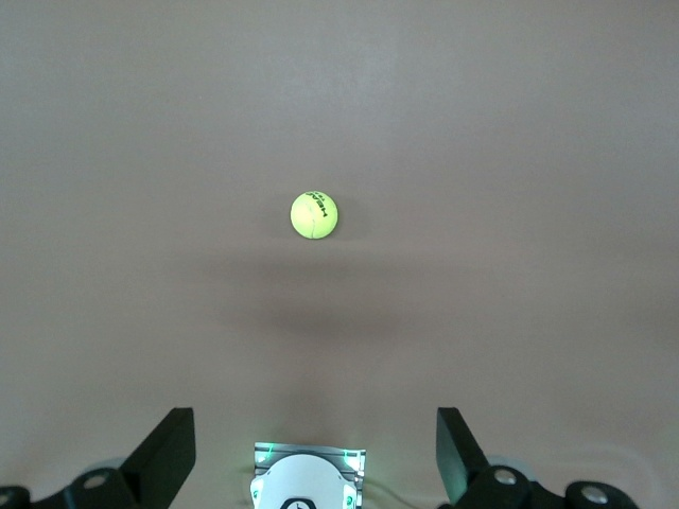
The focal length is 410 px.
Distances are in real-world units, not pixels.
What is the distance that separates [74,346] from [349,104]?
1.919 ft

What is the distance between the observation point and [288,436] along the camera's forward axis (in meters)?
0.712

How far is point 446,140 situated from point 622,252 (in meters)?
0.325

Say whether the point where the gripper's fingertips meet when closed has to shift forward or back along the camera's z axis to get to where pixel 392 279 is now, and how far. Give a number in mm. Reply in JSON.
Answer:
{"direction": "forward", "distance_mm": 473}

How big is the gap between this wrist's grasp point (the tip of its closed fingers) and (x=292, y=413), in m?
0.577

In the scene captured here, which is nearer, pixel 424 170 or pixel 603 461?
pixel 424 170

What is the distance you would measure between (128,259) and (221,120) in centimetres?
25.8

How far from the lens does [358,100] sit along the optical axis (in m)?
0.570

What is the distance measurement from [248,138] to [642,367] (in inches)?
28.56

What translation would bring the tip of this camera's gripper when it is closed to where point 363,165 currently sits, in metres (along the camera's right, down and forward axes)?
(0.040, -0.197, 0.430)

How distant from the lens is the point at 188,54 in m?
0.556

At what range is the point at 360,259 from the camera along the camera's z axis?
0.630 m

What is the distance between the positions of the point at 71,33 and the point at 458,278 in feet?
2.118

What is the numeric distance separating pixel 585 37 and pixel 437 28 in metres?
0.199

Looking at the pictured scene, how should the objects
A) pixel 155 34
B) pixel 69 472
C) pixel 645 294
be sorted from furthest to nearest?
pixel 69 472, pixel 645 294, pixel 155 34

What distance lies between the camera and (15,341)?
670mm

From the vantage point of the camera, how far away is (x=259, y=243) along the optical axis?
0.625 metres

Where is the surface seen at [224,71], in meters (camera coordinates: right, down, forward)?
(-0.163, -0.258, 0.562)

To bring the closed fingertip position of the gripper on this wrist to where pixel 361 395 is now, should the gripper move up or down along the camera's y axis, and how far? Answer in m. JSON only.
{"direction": "down", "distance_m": 0.166}

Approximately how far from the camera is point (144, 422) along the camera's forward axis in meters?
0.708

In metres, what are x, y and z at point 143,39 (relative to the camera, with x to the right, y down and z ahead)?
(-0.270, -0.297, 0.552)

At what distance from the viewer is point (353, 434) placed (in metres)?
0.710

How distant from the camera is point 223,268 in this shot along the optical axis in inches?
24.99

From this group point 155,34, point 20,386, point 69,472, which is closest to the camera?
point 155,34

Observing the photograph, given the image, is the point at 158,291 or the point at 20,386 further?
the point at 20,386

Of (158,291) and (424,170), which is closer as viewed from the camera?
(424,170)

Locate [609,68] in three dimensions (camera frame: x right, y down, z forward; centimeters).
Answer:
(36.4, -26.1, 55.6)
